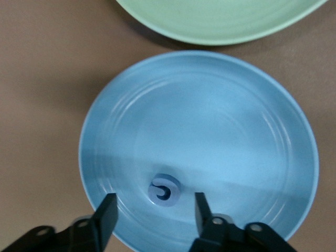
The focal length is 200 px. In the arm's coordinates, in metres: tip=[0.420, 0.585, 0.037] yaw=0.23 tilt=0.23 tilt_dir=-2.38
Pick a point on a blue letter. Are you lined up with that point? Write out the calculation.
Blue letter: at (164, 189)
Going straight down, the gripper lands at: (164, 181)
Gap right in the image ~ 0.000 m
Gap up in the image ~ -0.010 m
Image right, in the arm's axes = (cos(yaw), sin(yaw)) = (cos(0.23), sin(0.23)) = (0.974, 0.228)
Image up, in the arm's axes = (-sin(yaw), cos(yaw)) = (-0.228, 0.974)
Move = gap right * image right + gap up * image up = 0.000 * (0.974, 0.228) + (-0.010) * (-0.228, 0.974) = (0.002, -0.010) m
New position = tip + move = (0.420, 0.585) + (0.002, -0.010) = (0.422, 0.575) m
Length of the move = sqrt(0.002**2 + (-0.010)**2) = 0.010 m
Lined up (within 0.02 m)? 0.010 < 0.02, so yes
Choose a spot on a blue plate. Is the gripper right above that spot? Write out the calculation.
Blue plate: at (252, 131)
Going straight down, the gripper lands at: (164, 181)
Gap right in the image ~ 0.079 m
Gap up in the image ~ 0.049 m
Image right, in the arm's axes = (cos(yaw), sin(yaw)) = (cos(0.23), sin(0.23)) = (0.974, 0.228)
Image up, in the arm's axes = (-sin(yaw), cos(yaw)) = (-0.228, 0.974)
Move = gap right * image right + gap up * image up = 0.079 * (0.974, 0.228) + 0.049 * (-0.228, 0.974) = (0.066, 0.066) m
New position = tip + move = (0.420, 0.585) + (0.066, 0.066) = (0.486, 0.651) m
Length of the move = sqrt(0.066**2 + 0.066**2) = 0.093 m
Lined up (within 0.02 m)? 0.093 >= 0.02, so no
